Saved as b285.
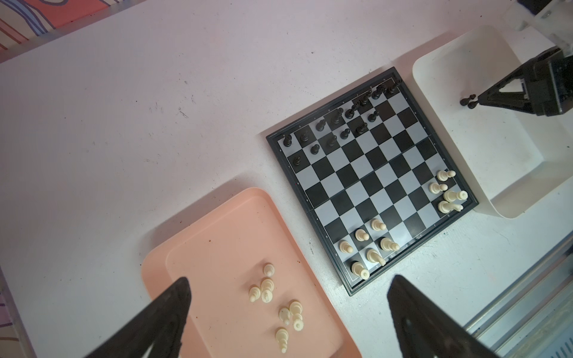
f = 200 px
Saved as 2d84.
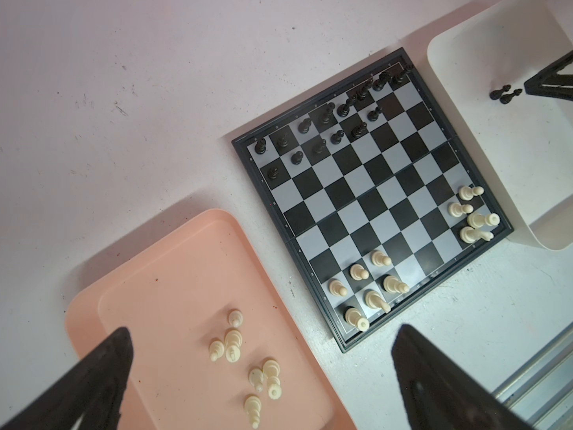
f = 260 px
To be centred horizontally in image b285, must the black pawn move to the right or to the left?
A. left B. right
A
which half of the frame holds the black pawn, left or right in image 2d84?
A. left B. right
B
